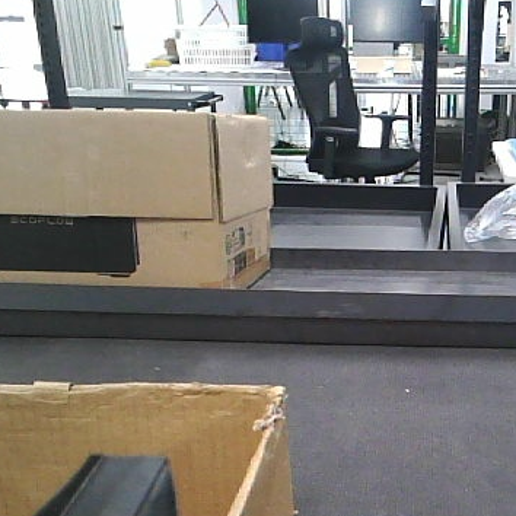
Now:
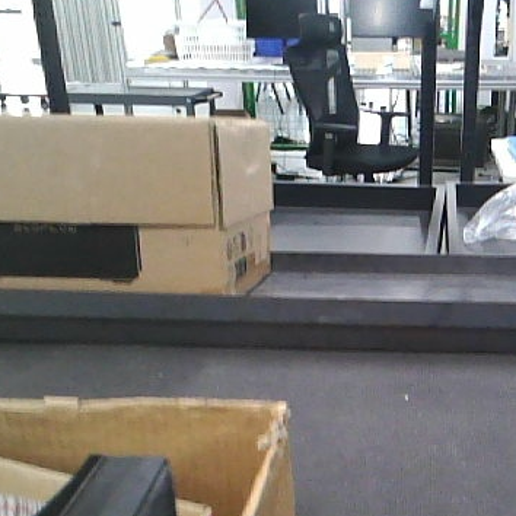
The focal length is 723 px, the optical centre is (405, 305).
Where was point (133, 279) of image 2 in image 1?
[131, 272]
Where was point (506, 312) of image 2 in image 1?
[508, 306]
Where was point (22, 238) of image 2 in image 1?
[19, 231]
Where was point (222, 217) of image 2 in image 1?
[221, 211]
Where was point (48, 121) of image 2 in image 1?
[46, 114]
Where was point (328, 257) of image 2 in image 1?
[328, 252]
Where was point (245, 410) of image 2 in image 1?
[241, 392]
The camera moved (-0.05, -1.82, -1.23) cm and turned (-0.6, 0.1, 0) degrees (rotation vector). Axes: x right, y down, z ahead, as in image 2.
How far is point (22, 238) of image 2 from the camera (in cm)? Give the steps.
Match in image 1: (19, 231)
Lens distortion: small
Corrected for the turn = (19, 231) rotated by (0.6, -0.1, 0) degrees = (17, 223)
Shift in y = 223 - 238 = -15 px
Pixels from centre = 223 - 305 = -82 px
Depth = (focal length * move down - pixels from centre * move ahead) / shift = (723 * (-1.82) - (-82) * (-1.23)) / (-15) = (-1315.86 - 100.86) / (-15) = -1416.72 / (-15) = 94.4 cm
